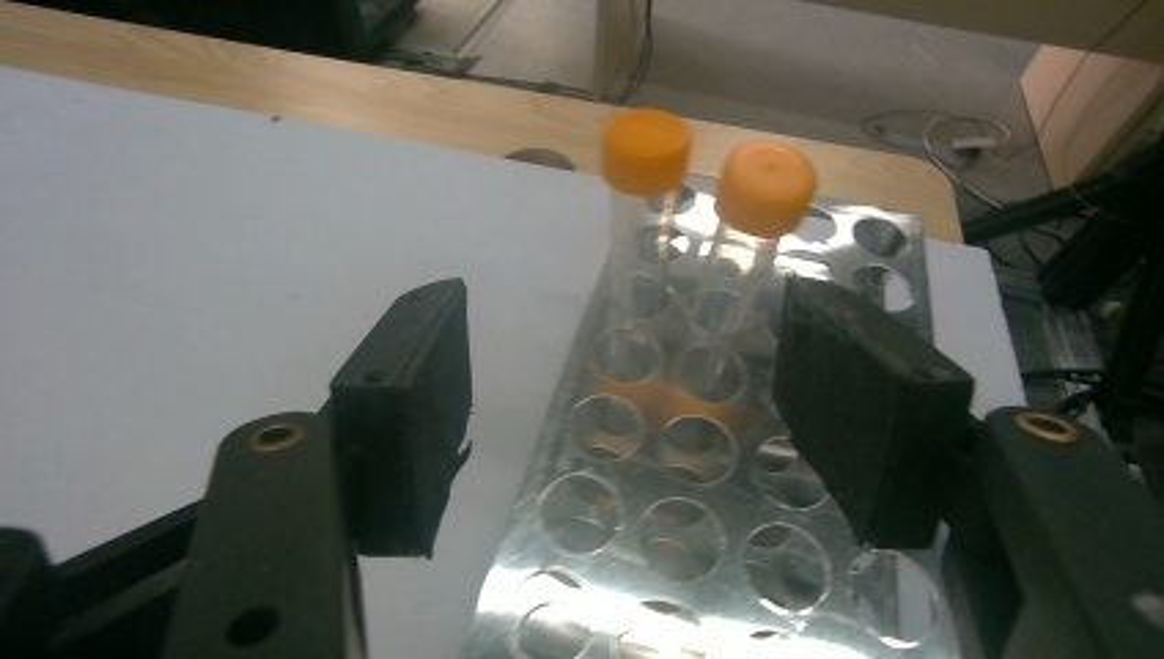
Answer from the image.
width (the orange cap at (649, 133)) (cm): 1.9
